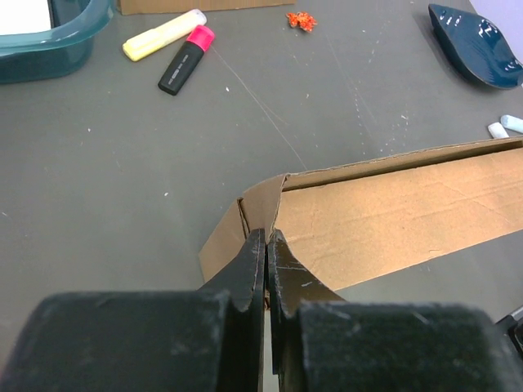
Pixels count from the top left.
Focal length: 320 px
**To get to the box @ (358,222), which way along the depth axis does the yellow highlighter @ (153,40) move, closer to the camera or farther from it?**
closer

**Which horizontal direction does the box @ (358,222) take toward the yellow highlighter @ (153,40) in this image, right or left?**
left

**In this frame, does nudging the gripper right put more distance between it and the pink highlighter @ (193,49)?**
yes

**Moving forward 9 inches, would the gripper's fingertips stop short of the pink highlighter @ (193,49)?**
yes

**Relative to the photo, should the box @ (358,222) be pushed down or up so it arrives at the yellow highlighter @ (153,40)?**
up

